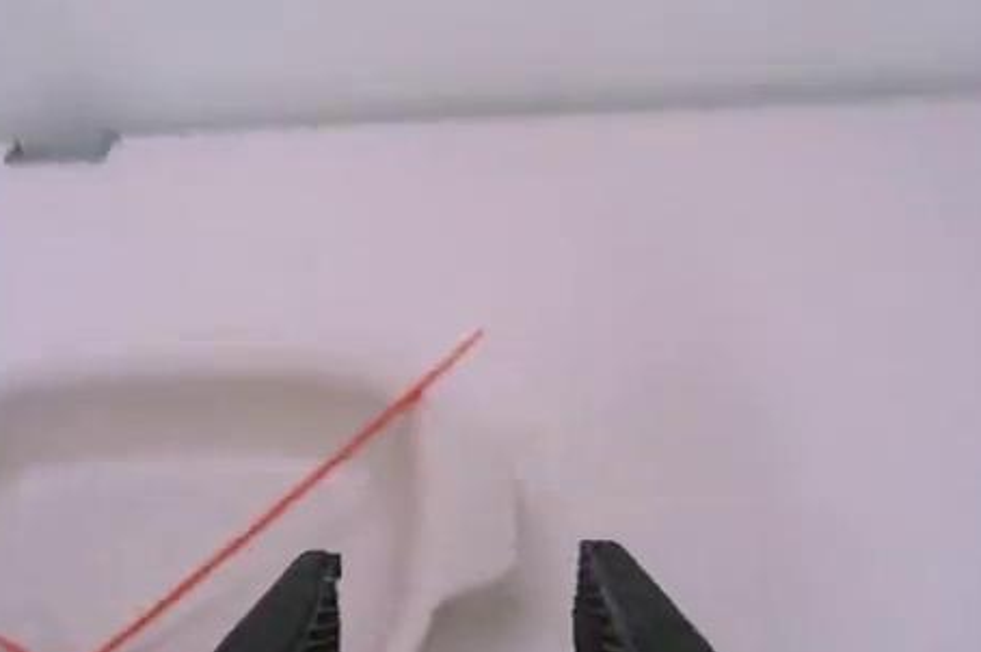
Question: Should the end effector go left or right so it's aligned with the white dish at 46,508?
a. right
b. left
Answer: b

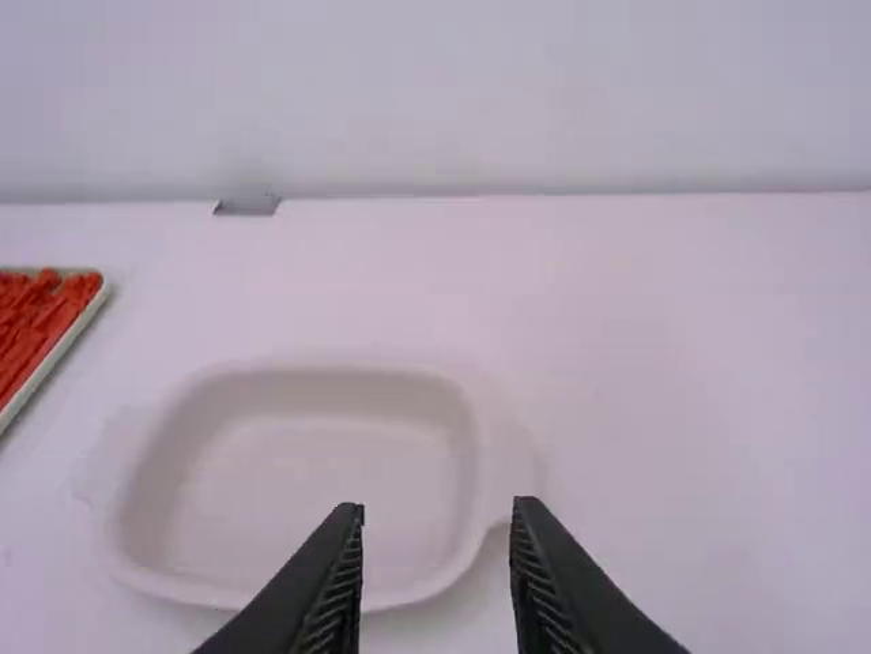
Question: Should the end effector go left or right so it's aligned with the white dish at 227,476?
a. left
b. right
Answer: a

